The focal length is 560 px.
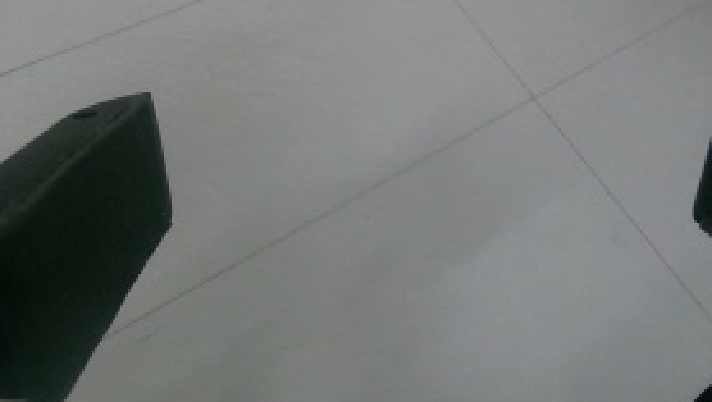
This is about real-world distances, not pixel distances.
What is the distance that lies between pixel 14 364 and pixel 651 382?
168 mm

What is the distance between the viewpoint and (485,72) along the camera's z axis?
0.201 meters

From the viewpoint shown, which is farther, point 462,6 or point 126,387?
point 462,6

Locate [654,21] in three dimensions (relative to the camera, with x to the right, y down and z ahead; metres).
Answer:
(0.124, -0.074, 0.217)

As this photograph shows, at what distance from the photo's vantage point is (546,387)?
0.164 metres

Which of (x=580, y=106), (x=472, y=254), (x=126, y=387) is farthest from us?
(x=580, y=106)

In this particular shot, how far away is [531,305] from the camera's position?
0.172 metres

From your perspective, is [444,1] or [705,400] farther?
[444,1]

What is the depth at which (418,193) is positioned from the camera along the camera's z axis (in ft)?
0.598

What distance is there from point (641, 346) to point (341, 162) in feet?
0.366

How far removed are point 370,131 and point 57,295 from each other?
0.131 meters

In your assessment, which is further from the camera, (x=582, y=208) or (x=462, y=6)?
(x=462, y=6)

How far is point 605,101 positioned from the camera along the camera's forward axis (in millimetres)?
201

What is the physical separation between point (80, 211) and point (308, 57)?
0.137 metres

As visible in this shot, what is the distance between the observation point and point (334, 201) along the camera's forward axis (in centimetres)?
17.9

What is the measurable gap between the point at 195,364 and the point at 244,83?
9.1 cm

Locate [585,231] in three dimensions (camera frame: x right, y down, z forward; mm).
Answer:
(77, 10, 182)

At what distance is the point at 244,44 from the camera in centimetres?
19.6

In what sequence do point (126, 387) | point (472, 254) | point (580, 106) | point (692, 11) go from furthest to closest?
point (692, 11), point (580, 106), point (472, 254), point (126, 387)

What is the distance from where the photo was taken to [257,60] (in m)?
0.195

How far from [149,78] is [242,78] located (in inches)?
1.18

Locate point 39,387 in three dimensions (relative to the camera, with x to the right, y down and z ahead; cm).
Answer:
(-3.6, 2.1, 6.8)

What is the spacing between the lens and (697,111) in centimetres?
20.4
